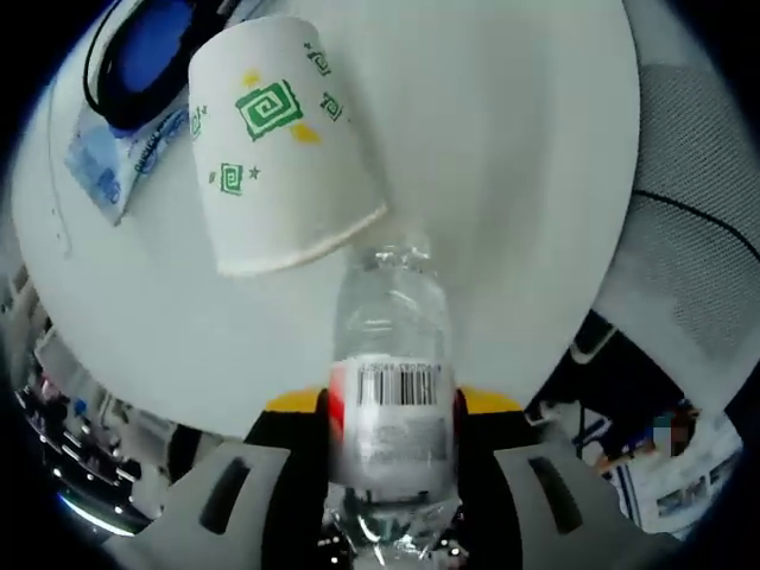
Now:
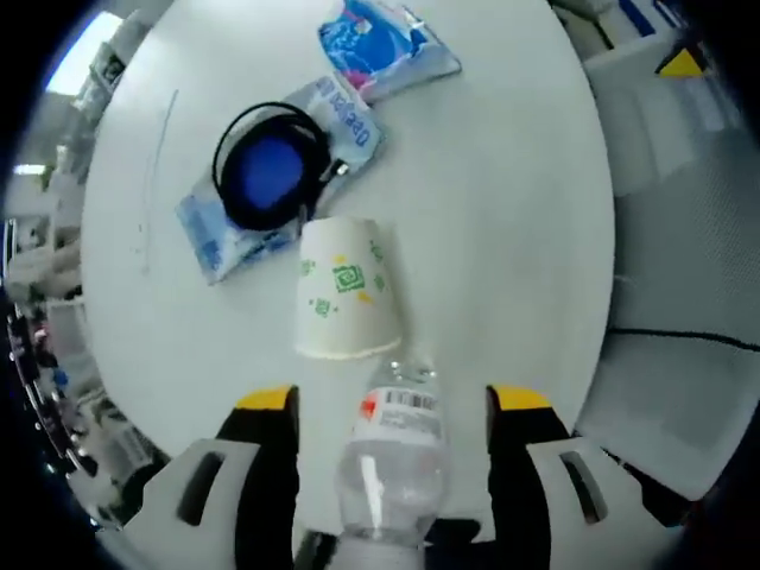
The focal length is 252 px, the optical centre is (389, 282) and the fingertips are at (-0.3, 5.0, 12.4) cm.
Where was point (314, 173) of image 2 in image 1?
[207, 8]
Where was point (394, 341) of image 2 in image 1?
[374, 211]
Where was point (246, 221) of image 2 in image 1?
[129, 117]
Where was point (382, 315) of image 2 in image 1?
[344, 162]
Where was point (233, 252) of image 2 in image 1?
[128, 168]
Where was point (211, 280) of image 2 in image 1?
[116, 218]
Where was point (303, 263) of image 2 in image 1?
[193, 118]
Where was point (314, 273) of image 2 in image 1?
[208, 125]
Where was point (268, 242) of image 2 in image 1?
[163, 131]
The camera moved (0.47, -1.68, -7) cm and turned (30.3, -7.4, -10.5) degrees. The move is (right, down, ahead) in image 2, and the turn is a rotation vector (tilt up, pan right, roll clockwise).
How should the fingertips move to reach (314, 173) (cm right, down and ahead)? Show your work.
In image 1: (207, 8)
Lens distortion: too large to triangulate
Depth by eye ≈ 17.7 cm
Right of the camera ≈ -5.9 cm
Down from the camera ≈ -8.4 cm
Offset = (right, down, depth) - fingertips = (-5.9, -8.4, 17.7) - (-0.3, 5.0, 12.4) = (-5.6, -13.4, 5.3) cm
Is that point where the fingertips would close? no
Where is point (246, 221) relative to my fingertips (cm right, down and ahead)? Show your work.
In image 1: (129, 117)
Lens distortion: too large to triangulate
Depth by eye ≈ 18.6 cm
Right of the camera ≈ -12.2 cm
Down from the camera ≈ -5.2 cm
Offset = (right, down, depth) - fingertips = (-12.2, -5.2, 18.6) - (-0.3, 5.0, 12.4) = (-11.9, -10.2, 6.2) cm
Is that point where the fingertips would close? no
